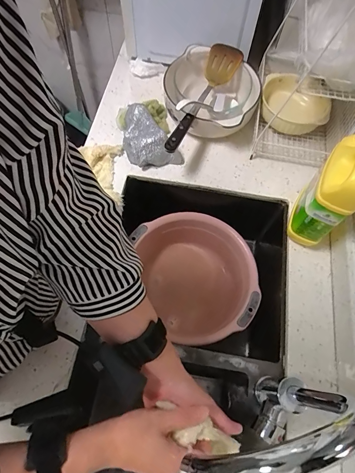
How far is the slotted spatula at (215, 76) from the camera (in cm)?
69.2
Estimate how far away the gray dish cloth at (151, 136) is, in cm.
70.5
